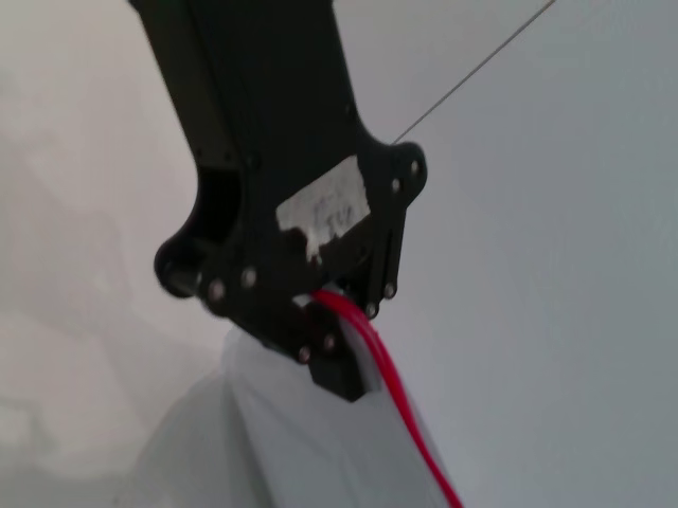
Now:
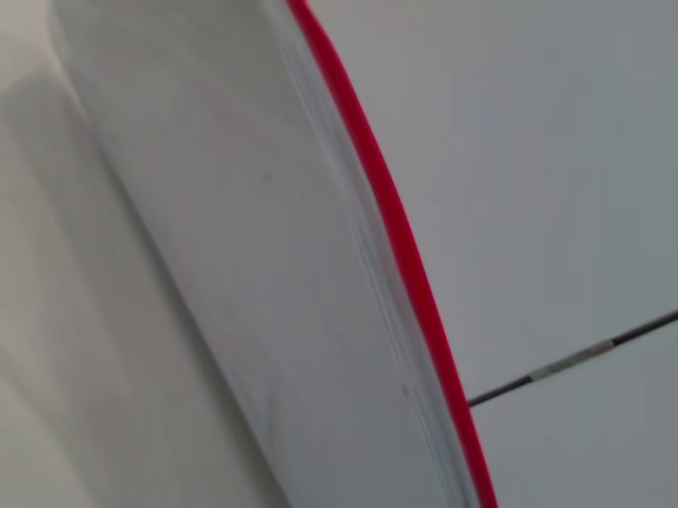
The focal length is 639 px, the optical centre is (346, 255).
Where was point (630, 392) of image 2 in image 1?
out of view
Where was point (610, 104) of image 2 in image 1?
out of view
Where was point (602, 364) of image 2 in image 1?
out of view
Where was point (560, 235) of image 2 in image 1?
out of view
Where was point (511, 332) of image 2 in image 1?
out of view
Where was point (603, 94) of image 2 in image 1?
out of view
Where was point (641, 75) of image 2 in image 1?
out of view
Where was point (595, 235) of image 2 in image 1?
out of view
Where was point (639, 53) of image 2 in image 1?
out of view
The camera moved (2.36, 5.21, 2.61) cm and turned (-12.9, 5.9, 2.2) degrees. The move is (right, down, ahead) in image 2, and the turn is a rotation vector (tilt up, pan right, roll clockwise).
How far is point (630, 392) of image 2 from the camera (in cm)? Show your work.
Match in image 1: out of view, so can't triangulate
Depth by eye ≈ 30.7 cm
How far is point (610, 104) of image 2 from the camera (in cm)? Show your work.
Match in image 1: out of view, so can't triangulate
Depth by eye ≈ 31.0 cm
